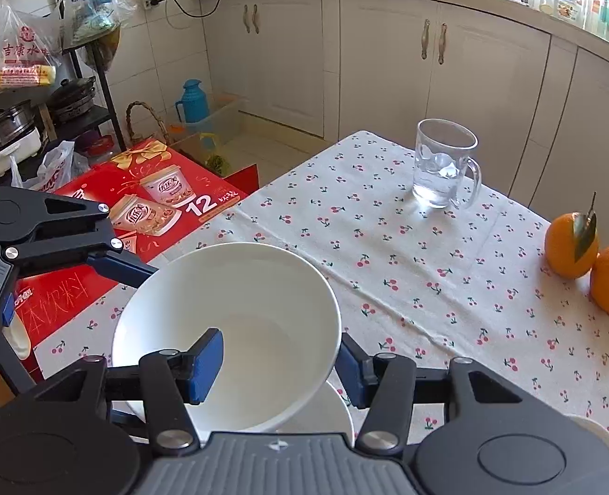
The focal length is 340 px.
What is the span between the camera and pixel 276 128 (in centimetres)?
166.1

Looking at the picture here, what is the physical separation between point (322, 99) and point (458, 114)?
1.950 ft

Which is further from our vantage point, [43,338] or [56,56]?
[56,56]

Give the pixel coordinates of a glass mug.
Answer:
(445, 166)

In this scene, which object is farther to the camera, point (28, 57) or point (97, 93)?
point (97, 93)

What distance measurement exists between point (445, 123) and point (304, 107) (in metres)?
1.170

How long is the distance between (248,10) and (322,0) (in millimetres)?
421

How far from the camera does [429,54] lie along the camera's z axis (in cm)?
97.7

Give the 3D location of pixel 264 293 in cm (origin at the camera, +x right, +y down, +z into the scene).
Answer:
(-2.0, 2.3, 17.2)

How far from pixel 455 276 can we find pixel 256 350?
271 mm

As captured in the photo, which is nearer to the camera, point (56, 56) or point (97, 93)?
point (56, 56)

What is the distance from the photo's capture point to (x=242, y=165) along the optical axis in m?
1.571

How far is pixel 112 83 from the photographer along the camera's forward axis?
1.334 meters

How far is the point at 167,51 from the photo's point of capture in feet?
4.794

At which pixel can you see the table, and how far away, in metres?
(431, 274), 0.359 metres

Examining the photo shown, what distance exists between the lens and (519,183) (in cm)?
101.2

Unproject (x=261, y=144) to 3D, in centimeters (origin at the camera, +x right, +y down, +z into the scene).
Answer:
(-21.2, -52.2, 171.2)

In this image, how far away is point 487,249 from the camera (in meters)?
0.388

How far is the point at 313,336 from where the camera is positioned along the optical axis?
0.153 m
